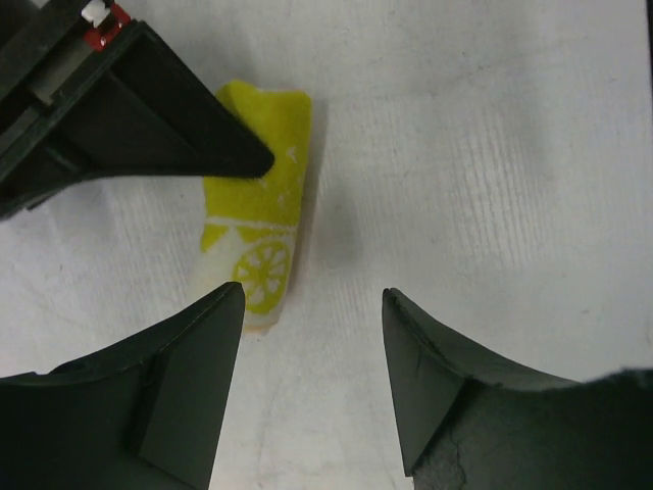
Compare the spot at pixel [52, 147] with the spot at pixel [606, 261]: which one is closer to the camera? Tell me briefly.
It's the spot at pixel [52, 147].
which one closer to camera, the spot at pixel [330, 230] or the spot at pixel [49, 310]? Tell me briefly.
It looks like the spot at pixel [330, 230] is nearer.
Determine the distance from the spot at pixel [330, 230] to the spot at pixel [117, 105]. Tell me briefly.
Approximately 129 mm.
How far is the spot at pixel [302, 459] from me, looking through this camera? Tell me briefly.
I'd say 280 mm.
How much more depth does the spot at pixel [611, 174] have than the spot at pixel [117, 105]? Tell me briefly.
Something like 50 mm.
